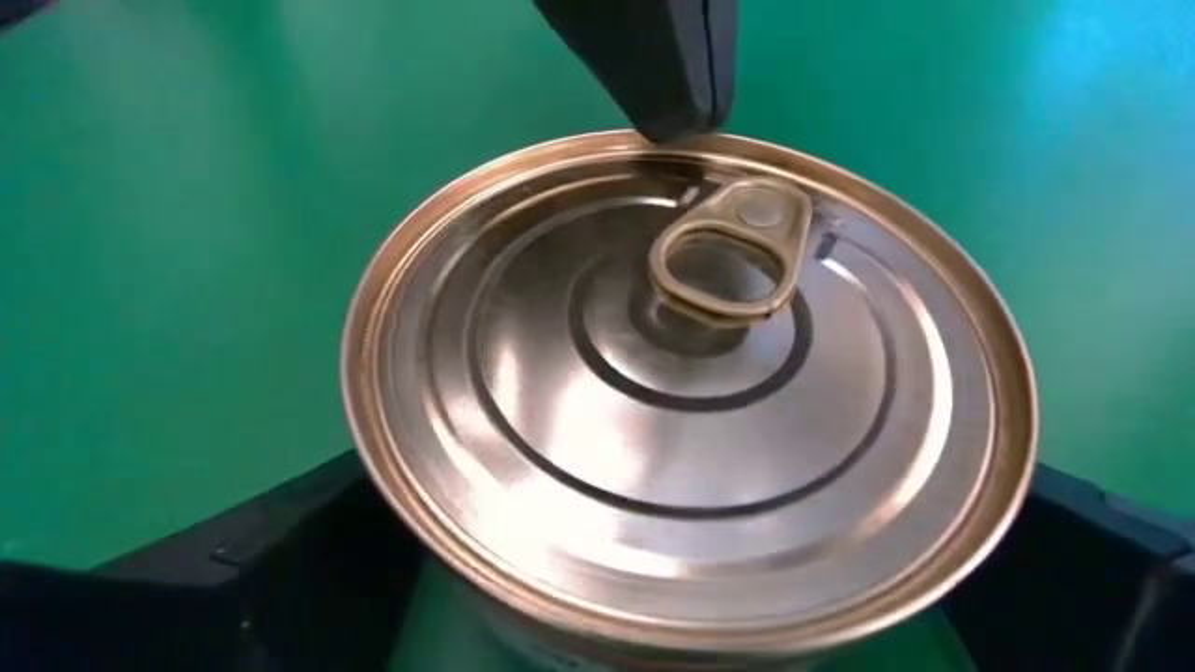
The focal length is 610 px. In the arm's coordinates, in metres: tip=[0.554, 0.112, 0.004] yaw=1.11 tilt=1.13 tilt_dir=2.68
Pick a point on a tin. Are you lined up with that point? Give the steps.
Tin: at (691, 392)
Spot straight below the gripper: (659, 440)
Offset right in the image ≈ 0.000 m
Offset up in the image ≈ -0.014 m, ignoring height (the point only appears above the landing spot because of the viewpoint)
Image right, in the arm's axes = (cos(yaw), sin(yaw)) = (cos(1.11), sin(1.11)) = (0.445, 0.896)
Image up, in the arm's axes = (-sin(yaw), cos(yaw)) = (-0.896, 0.445)
Move = offset right × image right + offset up × image up = 0.000 × (0.445, 0.896) + (-0.014) × (-0.896, 0.445) = (0.013, -0.006) m
Goal = tip + move = (0.554, 0.112) + (0.013, -0.006) = (0.567, 0.106) m
Length of the move = √(0.013² + (-0.006)²) = 0.014 m
Lined up (within 0.02 m)? 0.014 < 0.02, so yes
